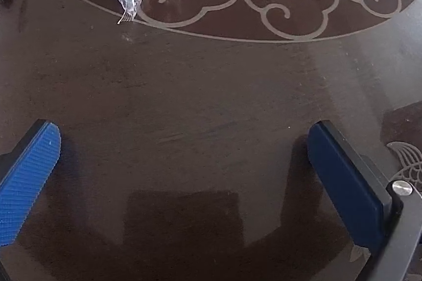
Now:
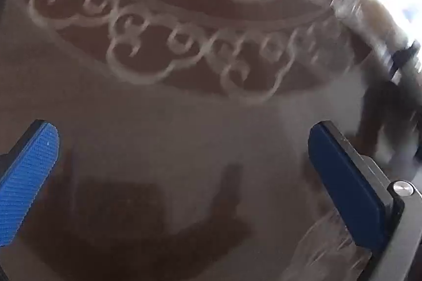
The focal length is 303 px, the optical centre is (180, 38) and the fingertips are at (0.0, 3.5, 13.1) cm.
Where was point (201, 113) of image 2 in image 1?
[242, 53]
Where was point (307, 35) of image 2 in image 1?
out of view
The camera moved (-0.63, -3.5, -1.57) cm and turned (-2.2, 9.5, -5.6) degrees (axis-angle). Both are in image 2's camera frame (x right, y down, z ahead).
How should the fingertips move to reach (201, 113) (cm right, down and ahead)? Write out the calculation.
Same point in image 1: (242, 53)
Lens distortion: small
With the camera's turn undone = (242, 53) rotated by (2.2, -9.5, 5.6) degrees = (190, 45)
Shift in y = 45 - 113 = -68 px
Pixels from centre = 45 - 38 = 7 px
Depth = (focal length * move down - pixels from centre * move ahead) / shift = (303 * (-3.5) - 7 * (-1.57)) / (-68) = (-1060.5 - (-10.99)) / (-68) = -1049.51 / (-68) = 15.4 cm
Right of the camera = (x - centre x) * depth / focal length = (201 - 180) * 15.4 / 303 = 1.1 cm
Down from the camera = (y - centre y) * depth / focal length = (113 - 38) * 15.4 / 303 = 3.8 cm
From the fingertips = (right, down, depth) - fingertips = (1.1, 3.8, 15.4) - (0.0, 3.5, 13.1) = (1.1, 0.3, 2.3) cm
Would closing now pinch that exact spot? no
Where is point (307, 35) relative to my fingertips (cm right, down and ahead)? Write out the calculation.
Same point in image 1: out of view, so can't triangulate
Depth by eye: about 19.6 cm
Right of the camera: about 8.8 cm
Down from the camera: about -0.2 cm
From the fingertips = (right, down, depth) - fingertips = (8.8, -0.2, 19.6) - (0.0, 3.5, 13.1) = (8.8, -3.7, 6.5) cm
Would closing now pinch that exact spot? no
